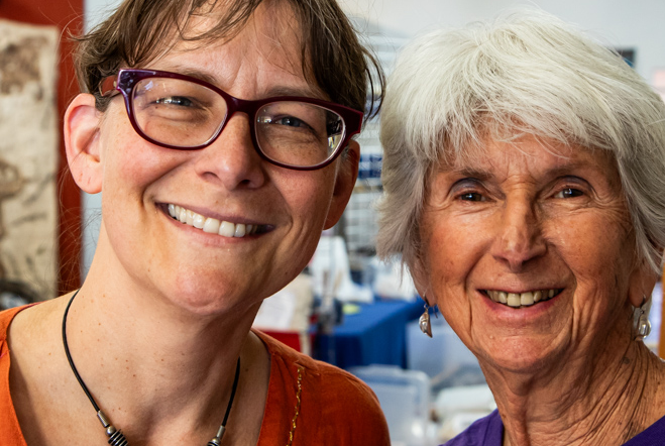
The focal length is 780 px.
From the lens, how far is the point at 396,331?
467 centimetres

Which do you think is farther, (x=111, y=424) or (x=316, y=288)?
(x=316, y=288)

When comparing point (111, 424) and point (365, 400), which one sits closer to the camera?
point (111, 424)

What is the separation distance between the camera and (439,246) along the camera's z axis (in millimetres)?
1404

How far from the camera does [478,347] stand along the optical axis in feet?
4.54

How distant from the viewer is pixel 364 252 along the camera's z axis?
208 inches

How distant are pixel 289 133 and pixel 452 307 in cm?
48

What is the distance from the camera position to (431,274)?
1449 mm

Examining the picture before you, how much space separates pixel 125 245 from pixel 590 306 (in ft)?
2.54

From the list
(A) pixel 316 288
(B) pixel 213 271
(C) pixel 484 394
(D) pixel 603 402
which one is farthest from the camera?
(A) pixel 316 288

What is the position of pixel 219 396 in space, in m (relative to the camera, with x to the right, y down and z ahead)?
(-0.19, 0.29, 1.33)

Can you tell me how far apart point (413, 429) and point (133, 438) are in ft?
7.01

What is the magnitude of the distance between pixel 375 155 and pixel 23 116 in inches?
135

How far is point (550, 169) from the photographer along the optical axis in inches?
50.5

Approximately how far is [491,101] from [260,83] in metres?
0.41

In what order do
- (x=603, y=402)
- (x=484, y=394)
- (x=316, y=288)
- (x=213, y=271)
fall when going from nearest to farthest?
(x=213, y=271) → (x=603, y=402) → (x=484, y=394) → (x=316, y=288)

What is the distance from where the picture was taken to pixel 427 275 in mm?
1506

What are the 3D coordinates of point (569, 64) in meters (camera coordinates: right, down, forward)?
(0.41, -0.27, 1.31)

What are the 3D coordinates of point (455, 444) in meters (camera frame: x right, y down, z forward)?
(0.26, 0.47, 1.65)

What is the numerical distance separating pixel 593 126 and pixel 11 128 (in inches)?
225

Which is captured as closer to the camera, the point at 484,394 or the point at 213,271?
the point at 213,271

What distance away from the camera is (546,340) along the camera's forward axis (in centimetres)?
133

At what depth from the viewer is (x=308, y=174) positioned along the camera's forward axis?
117 cm
